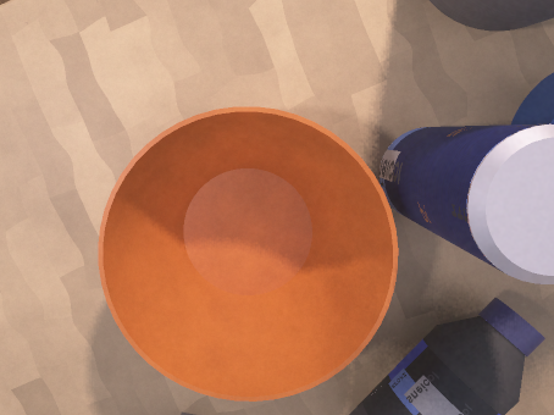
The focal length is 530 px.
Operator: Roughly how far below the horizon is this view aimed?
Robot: 81 deg
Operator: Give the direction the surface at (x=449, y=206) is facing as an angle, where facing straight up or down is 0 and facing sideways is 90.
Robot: 90 deg
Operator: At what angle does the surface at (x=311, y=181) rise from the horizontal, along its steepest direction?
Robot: 59 deg
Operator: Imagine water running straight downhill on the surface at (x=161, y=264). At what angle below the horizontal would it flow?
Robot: 60 deg
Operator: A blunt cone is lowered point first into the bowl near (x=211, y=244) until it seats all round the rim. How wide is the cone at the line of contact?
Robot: 135 mm
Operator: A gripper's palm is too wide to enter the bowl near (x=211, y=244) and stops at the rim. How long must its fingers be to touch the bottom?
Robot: 62 mm
